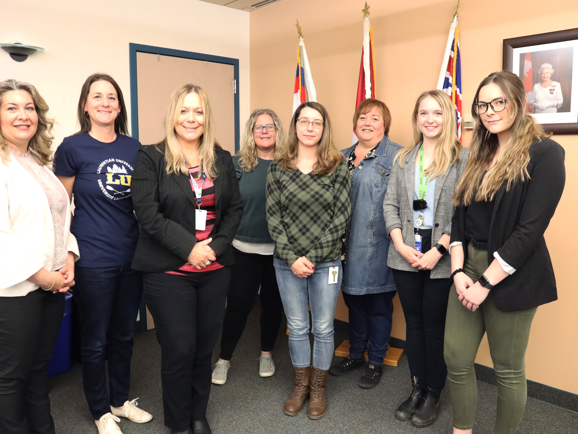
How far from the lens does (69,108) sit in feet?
10.8

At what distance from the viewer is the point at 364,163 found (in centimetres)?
275

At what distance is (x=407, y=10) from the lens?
3.23 metres

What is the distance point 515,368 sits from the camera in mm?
1874

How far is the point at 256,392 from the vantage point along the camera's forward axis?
8.92 feet

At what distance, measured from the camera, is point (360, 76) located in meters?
3.35

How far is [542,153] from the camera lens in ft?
5.71

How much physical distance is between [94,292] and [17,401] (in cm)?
52

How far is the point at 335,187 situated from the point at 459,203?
0.64m

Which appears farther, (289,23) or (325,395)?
(289,23)

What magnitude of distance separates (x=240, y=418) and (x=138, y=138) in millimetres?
2365

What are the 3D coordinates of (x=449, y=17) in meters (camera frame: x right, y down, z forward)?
(1.05, -1.30, 3.03)

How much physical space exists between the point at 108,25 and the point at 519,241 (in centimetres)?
324

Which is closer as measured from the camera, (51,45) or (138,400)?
(138,400)

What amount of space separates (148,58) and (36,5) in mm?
880

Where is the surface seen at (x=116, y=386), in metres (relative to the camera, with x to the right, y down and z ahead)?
(-0.90, 0.88, 2.34)

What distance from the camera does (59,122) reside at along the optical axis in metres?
3.26

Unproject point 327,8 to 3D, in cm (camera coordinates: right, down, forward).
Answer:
(31, -171, 377)

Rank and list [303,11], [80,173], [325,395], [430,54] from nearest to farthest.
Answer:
[80,173] → [325,395] → [430,54] → [303,11]

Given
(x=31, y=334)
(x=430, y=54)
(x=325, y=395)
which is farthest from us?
(x=430, y=54)

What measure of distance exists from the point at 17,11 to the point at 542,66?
330cm

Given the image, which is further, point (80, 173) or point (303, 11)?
point (303, 11)

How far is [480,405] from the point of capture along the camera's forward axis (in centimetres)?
261
